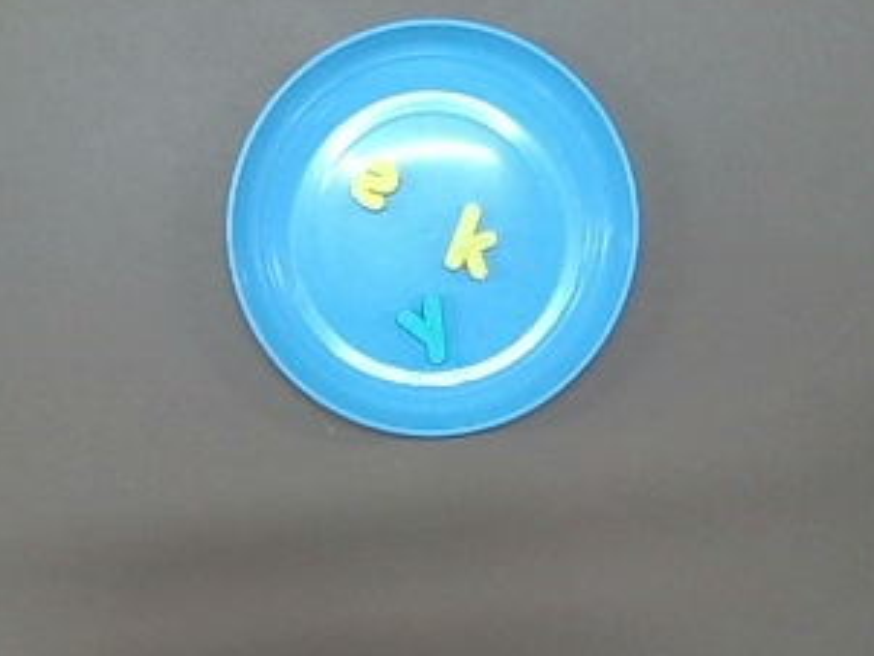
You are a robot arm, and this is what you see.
The blue plate width? Answer in centimetres. Leave out the unit.

19.9

